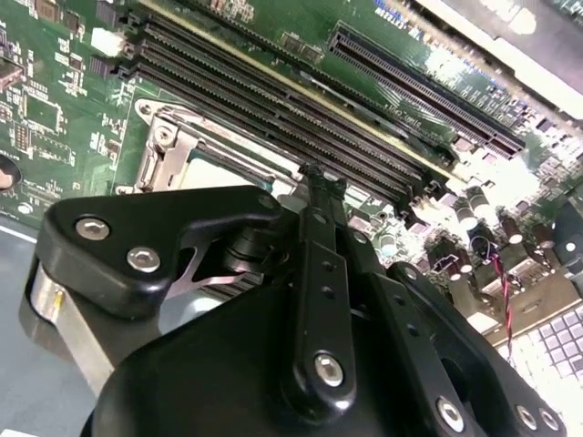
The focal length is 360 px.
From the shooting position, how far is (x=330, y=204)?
0.465 feet

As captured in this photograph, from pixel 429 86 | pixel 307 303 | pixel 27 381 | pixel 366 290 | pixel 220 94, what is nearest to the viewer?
pixel 307 303

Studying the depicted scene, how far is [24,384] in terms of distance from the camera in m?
0.175

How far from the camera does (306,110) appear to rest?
0.493 feet

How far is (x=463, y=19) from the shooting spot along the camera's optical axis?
67mm

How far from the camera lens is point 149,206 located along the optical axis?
0.284 feet

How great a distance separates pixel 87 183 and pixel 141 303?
0.156 m

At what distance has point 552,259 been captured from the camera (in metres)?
0.180

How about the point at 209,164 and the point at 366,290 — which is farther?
the point at 209,164

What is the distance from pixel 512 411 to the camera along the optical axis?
0.246 feet

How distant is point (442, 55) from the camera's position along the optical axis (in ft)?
0.442

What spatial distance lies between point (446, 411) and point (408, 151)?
87mm

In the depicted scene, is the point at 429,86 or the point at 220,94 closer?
the point at 429,86

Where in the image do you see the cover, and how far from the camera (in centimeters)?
[169,149], 16.8 centimeters

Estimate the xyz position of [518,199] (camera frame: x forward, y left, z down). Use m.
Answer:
(0.172, -0.110, -0.008)

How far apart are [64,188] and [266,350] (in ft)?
0.604

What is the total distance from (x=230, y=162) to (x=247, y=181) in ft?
0.039

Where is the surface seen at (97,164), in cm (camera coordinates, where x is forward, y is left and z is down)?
(18.7, 10.0, -2.7)
